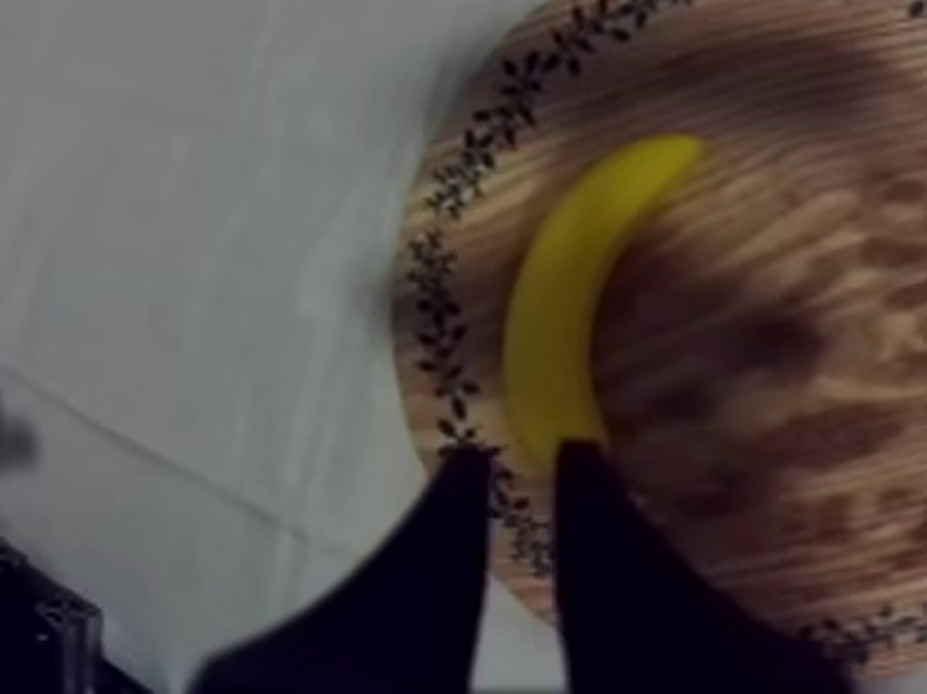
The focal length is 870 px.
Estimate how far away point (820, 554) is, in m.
0.319
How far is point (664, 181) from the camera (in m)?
0.312
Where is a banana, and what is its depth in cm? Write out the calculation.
Location: (588, 226)
Edges: (529, 459), (632, 143)
Size in pixels = sqrt((632 - 529)^2 + (459 - 143)^2) = 332 px
Real size: about 12.6 cm
Distance = focal length * real size / size in pixels = 870 * 12.6 / 332 = 33.0 cm
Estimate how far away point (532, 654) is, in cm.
35.2
